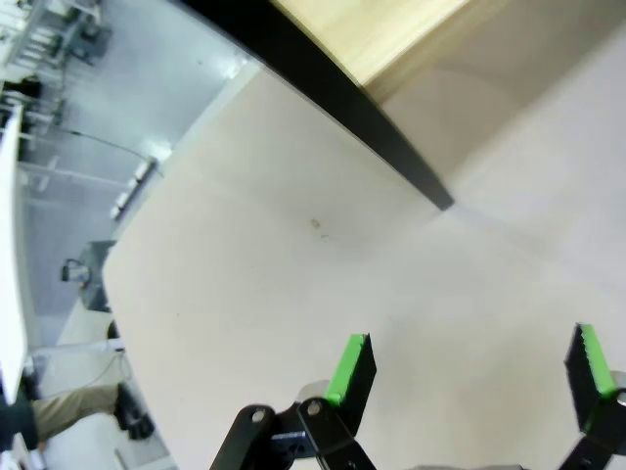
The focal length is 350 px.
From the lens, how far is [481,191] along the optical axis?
0.199m

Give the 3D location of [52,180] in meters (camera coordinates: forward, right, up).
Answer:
(1.519, -1.467, 0.394)

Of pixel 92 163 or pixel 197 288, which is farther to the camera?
pixel 92 163

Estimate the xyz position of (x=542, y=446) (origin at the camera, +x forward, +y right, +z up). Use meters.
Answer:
(0.169, 0.141, -0.123)

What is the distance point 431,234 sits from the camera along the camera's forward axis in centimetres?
20.6

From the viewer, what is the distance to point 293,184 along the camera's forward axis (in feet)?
0.779

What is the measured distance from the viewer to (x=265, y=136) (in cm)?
24.9

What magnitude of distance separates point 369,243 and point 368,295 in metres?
0.032

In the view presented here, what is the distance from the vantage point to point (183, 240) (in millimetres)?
262

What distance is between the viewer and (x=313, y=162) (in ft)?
0.770

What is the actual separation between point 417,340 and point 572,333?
0.326 feet

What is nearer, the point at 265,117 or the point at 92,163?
the point at 265,117

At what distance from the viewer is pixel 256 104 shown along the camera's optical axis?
255mm

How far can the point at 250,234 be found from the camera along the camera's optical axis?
243mm

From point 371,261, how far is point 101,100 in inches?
71.99

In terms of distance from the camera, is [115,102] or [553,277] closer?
[553,277]

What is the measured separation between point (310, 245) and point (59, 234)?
69.88 inches

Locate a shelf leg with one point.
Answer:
(352, 107)
